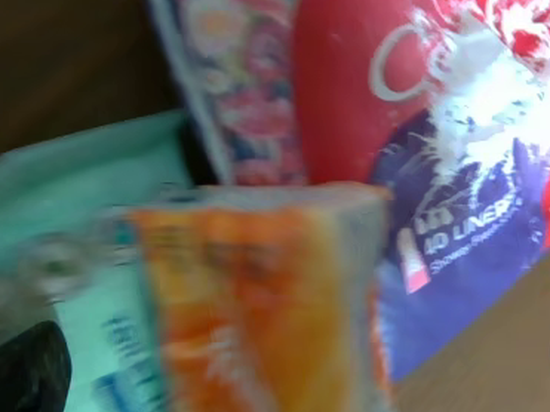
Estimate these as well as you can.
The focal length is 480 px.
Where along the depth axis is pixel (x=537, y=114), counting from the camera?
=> about 12.5 centimetres
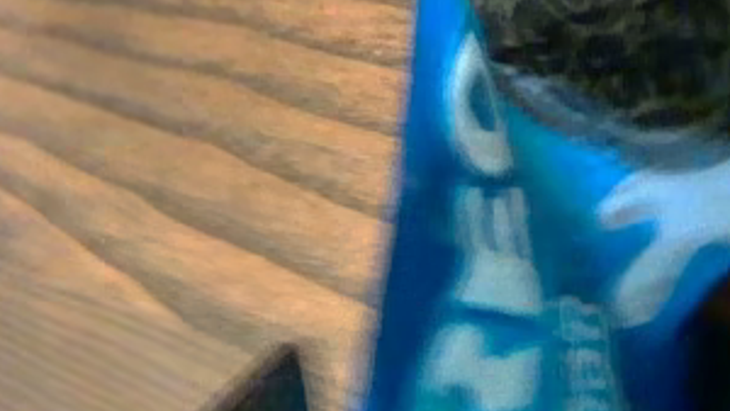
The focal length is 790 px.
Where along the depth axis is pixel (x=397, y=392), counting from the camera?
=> about 8.3 centimetres
